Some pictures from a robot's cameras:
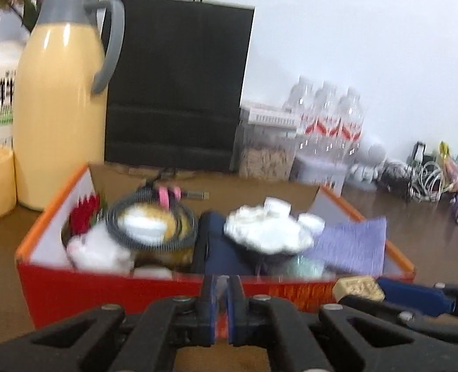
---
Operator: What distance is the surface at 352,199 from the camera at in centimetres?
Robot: 65.8
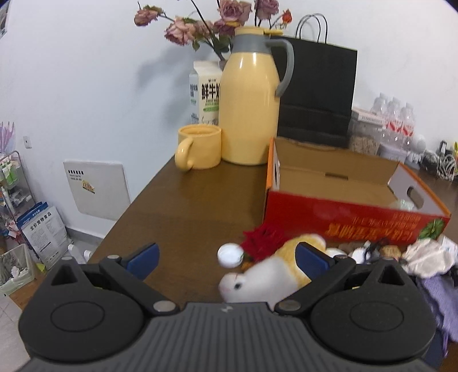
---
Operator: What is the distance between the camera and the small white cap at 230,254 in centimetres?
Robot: 24.1
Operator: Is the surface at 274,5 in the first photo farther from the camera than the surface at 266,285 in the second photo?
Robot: Yes
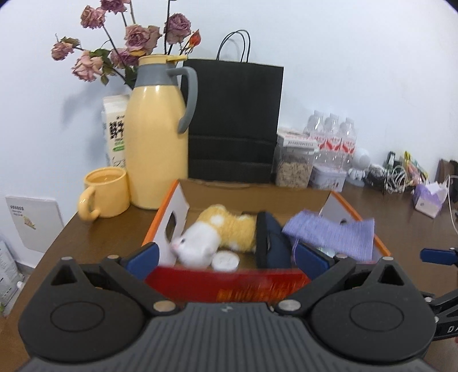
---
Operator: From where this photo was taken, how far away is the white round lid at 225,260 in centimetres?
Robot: 30.3
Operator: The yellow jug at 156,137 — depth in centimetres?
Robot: 37.5
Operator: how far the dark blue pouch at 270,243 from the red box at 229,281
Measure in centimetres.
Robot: 8.4
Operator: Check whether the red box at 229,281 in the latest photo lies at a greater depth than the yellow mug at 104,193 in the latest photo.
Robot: No
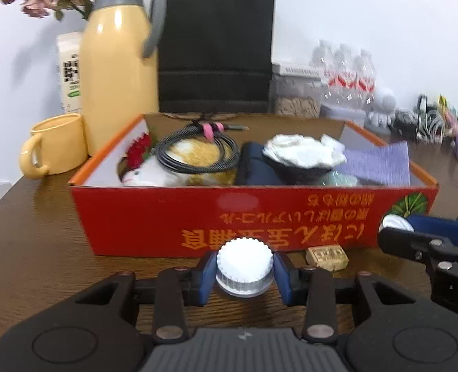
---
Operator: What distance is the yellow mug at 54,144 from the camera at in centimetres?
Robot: 32.9
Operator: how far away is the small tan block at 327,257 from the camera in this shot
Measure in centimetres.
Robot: 19.6
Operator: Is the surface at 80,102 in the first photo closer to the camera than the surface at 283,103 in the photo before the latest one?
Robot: Yes
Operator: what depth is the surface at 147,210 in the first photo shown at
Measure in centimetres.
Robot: 32.7
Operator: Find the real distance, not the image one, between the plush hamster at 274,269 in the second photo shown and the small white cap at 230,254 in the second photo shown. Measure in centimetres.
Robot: 7.6
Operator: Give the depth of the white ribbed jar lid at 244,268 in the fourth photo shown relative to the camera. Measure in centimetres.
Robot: 13.2
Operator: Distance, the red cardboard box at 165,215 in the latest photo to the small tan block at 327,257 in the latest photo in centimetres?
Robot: 13.3
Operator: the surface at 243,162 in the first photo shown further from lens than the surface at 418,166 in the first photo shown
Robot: No
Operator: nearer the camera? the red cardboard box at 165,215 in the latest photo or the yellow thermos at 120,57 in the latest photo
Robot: red cardboard box
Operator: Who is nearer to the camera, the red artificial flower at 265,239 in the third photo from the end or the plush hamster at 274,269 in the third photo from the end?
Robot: plush hamster
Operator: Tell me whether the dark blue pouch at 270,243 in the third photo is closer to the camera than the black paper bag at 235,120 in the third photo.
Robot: Yes
